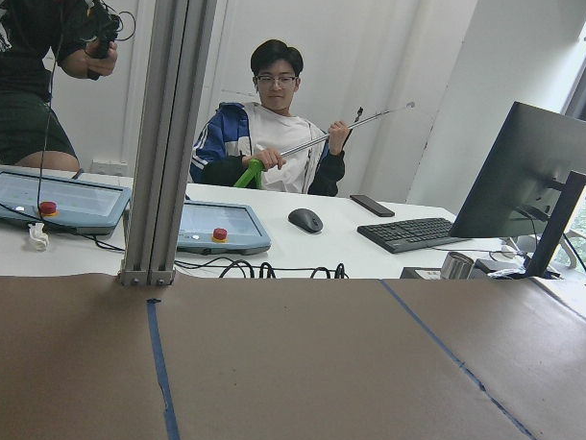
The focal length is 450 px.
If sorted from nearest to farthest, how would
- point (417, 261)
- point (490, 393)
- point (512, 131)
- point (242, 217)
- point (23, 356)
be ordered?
point (23, 356), point (490, 393), point (512, 131), point (242, 217), point (417, 261)

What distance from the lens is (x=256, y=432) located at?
465mm

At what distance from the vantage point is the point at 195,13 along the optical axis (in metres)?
0.480

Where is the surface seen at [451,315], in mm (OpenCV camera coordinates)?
(290, 174, 809)

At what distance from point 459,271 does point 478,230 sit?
0.171 m

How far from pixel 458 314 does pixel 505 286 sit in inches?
9.80

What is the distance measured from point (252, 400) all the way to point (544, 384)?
47.6 centimetres

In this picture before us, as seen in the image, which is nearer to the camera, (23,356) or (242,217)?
(23,356)

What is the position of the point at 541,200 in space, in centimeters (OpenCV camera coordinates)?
(65.3, -5.2, 116.7)

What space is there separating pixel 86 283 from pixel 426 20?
2.097 meters

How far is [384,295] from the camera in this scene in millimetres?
809

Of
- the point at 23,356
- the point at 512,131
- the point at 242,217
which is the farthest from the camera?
the point at 242,217

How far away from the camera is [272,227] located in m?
1.194

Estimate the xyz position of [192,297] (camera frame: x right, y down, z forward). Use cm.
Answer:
(-14.5, 11.2, 64.7)

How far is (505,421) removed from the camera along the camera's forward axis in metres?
0.584

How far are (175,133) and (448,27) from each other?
2.049 meters

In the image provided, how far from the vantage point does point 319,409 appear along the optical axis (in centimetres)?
51.7

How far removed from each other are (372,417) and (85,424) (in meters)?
0.312

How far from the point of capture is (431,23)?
2.141m

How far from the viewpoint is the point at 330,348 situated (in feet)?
2.058

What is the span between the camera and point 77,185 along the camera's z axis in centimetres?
105.4

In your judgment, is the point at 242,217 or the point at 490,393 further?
the point at 242,217

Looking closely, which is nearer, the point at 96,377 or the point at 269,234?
the point at 96,377
